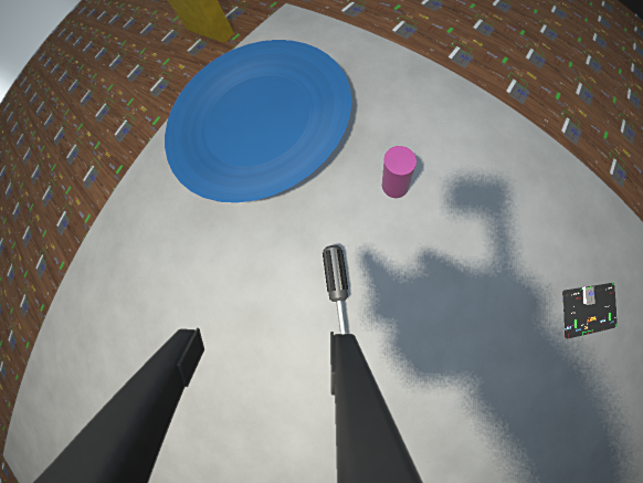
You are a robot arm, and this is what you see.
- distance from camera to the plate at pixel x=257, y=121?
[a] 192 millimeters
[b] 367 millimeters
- b
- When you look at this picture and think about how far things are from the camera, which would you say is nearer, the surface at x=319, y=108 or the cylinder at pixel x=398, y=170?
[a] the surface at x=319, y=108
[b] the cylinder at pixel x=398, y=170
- b
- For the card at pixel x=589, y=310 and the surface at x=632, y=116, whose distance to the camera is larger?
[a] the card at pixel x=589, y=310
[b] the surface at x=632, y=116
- b
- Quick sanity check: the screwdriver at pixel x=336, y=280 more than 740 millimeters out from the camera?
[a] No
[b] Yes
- a
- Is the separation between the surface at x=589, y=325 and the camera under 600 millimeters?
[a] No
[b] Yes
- b
